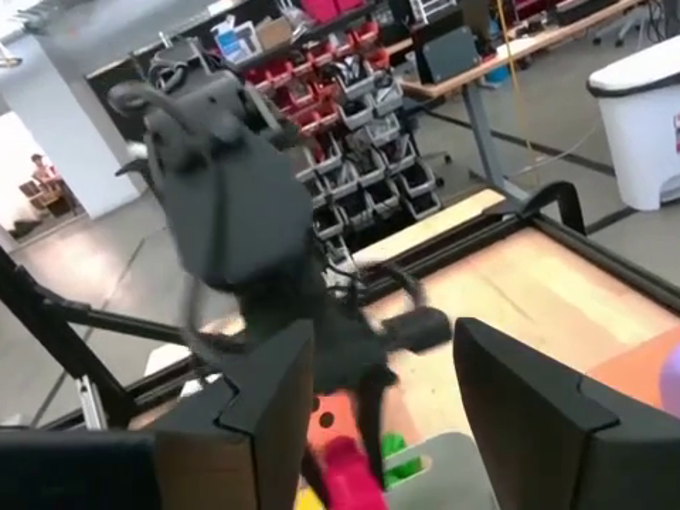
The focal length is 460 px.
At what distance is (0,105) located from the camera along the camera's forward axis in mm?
4615

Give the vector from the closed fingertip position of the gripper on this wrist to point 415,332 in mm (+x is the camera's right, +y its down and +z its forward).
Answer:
(36, 27, 167)

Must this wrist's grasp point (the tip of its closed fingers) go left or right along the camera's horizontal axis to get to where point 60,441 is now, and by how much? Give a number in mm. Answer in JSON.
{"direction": "left", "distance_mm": 31}

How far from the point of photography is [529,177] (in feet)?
9.003

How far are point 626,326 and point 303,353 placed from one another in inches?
20.53

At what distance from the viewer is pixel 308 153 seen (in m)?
2.320

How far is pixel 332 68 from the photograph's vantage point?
2165 mm

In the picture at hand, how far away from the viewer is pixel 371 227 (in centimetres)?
247.0

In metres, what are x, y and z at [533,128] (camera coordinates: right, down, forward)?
(1.384, -0.908, 3.277)

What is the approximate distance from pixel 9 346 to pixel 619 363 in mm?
4483

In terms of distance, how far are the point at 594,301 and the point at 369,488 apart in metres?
0.406

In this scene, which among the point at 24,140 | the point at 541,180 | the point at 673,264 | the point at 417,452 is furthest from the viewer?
the point at 24,140

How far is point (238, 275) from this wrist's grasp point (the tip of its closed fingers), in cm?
10.2

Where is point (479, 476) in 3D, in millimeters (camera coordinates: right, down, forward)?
(113, 180, 368)

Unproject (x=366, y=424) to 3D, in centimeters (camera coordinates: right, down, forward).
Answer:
(1.6, 10.5, 28.4)

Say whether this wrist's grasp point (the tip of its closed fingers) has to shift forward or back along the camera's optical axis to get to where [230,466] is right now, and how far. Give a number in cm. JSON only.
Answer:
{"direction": "back", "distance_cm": 5.9}

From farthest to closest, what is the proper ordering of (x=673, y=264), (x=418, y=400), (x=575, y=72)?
(x=575, y=72), (x=673, y=264), (x=418, y=400)

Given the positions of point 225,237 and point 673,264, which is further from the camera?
point 673,264

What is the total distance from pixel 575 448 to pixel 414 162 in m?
2.424

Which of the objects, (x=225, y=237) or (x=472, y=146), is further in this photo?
(x=472, y=146)

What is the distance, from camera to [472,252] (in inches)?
29.05

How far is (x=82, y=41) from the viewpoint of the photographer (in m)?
4.537

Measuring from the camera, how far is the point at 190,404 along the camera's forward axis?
6.4 cm

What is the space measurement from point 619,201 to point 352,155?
130.7 cm

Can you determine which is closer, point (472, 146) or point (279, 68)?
point (279, 68)

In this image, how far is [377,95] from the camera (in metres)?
2.210

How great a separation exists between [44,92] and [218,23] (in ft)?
11.807
